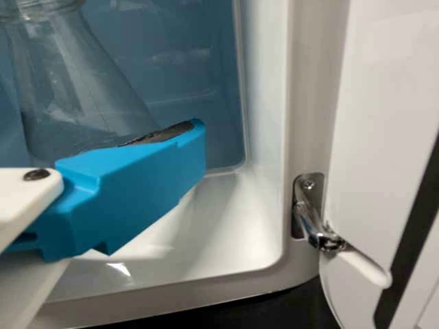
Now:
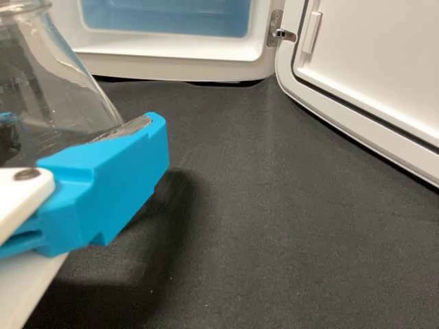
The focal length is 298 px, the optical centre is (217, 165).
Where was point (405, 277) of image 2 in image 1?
out of view
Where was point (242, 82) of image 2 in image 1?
[252, 298]
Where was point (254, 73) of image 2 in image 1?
[275, 282]
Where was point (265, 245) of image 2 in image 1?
out of view
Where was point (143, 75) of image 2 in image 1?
out of view
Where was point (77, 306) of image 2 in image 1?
out of view
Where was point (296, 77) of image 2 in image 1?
out of view
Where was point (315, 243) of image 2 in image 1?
out of view
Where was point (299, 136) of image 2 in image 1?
out of view
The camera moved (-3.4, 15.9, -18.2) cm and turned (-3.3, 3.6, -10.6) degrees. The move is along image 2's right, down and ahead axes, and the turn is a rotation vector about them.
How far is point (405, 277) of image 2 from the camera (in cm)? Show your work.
In image 1: out of view, so can't triangulate
Depth by eye ≈ 16.3 cm
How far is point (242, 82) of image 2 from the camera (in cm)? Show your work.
In image 1: (252, 298)
Lens distortion: small
With the camera's turn undone = (252, 298) rotated by (3.3, -3.6, 10.6) degrees = (210, 280)
Disparity in y = 280 - 82 = 198 px
Pixels from centre = 280 - 165 = 115 px
Depth = (focal length × move down - pixels from centre × move ahead) / disparity = (298 × 15.9 - 115 × (-18.2)) / 198 = (4738.2 - (-2093)) / 198 = 6831.2 / 198 = 34.5 cm
